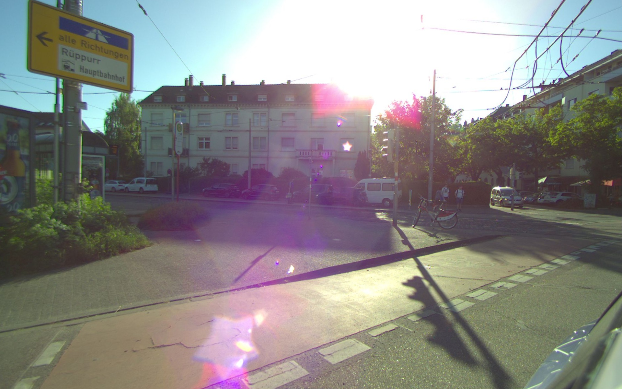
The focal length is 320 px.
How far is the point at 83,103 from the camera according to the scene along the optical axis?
6.50m

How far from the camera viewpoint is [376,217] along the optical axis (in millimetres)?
14300

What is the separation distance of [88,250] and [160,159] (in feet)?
160

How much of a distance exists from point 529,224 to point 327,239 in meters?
9.79

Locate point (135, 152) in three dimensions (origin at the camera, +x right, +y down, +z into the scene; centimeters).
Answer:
(-2792, -596, 5253)

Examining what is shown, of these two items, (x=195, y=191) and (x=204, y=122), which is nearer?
(x=195, y=191)

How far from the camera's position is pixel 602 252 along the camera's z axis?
7.57m

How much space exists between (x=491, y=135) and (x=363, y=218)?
146 ft

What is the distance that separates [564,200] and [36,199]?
40379 millimetres

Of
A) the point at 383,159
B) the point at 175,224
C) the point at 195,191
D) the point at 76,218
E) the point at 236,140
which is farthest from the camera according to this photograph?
the point at 236,140

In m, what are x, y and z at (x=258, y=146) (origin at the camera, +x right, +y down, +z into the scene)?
(-7.27, -6.45, 48.46)

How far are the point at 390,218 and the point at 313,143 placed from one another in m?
34.2

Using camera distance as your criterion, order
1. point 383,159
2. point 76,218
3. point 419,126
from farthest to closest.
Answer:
point 383,159, point 419,126, point 76,218

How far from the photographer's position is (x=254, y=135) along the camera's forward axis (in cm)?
4847

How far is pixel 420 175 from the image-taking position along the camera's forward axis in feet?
105

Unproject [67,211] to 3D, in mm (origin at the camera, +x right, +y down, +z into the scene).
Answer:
(-4638, 390, 6221)

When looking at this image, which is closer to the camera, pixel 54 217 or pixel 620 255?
pixel 54 217

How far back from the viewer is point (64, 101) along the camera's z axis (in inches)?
252

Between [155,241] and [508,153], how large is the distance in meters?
43.6

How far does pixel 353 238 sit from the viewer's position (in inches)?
331

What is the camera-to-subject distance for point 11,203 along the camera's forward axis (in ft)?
18.1

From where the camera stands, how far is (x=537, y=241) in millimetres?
8815

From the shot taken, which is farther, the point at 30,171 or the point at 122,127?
the point at 122,127
